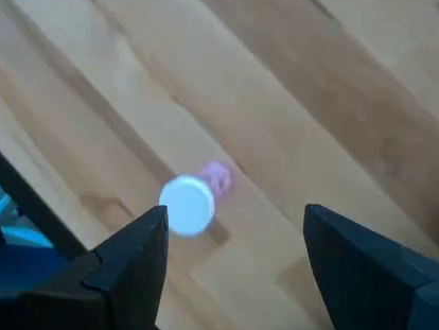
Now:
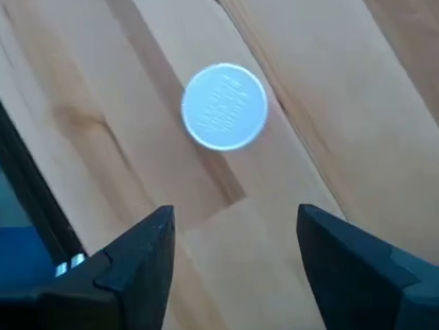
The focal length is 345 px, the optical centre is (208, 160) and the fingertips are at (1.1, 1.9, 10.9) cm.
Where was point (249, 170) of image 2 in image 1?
[229, 217]
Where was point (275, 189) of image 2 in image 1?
[250, 228]
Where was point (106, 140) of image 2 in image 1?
[123, 214]
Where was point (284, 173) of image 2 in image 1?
[254, 215]
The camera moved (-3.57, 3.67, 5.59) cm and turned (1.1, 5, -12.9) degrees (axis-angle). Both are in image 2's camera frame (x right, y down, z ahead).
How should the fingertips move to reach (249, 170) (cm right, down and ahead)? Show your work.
In image 1: (229, 217)
Lens distortion: small
With the camera's turn undone = (229, 217) rotated by (-1.1, -5, 12.9) degrees = (185, 224)
Shift in x = 185 - 249 = -64 px
Pixels from centre = 185 - 208 = -23 px
Depth = (focal length * move right - pixels from centre * move ahead) / shift = (345 * (-3.57) - (-23) * 5.59) / (-64) = (-1231.65 - (-128.57)) / (-64) = -1103.08 / (-64) = 17.2 cm
Right of the camera = (x - centre x) * depth / focal length = (249 - 208) * 17.2 / 345 = 2.0 cm
Down from the camera = (y - centre y) * depth / focal length = (170 - 160) * 17.2 / 345 = 0.5 cm
From the fingertips = (right, down, depth) - fingertips = (2.0, 0.5, 17.2) - (1.1, 1.9, 10.9) = (0.9, -1.4, 6.3) cm
Between the fingers? no
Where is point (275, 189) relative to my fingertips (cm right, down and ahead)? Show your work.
In image 1: (250, 228)
Lens distortion: small
With the camera's turn undone = (250, 228) rotated by (-1.1, -5, 12.9) degrees = (203, 239)
Shift in x = 203 - 275 = -72 px
Pixels from centre = 203 - 208 = -5 px
Depth = (focal length * move right - pixels from centre * move ahead) / shift = (345 * (-3.57) - (-5) * 5.59) / (-72) = (-1231.65 - (-27.95)) / (-72) = -1203.7 / (-72) = 16.7 cm
Right of the camera = (x - centre x) * depth / focal length = (275 - 208) * 16.7 / 345 = 3.2 cm
Down from the camera = (y - centre y) * depth / focal length = (189 - 160) * 16.7 / 345 = 1.4 cm
From the fingertips = (right, down, depth) - fingertips = (3.2, 1.4, 16.7) - (1.1, 1.9, 10.9) = (2.1, -0.5, 5.8) cm
Between the fingers? no
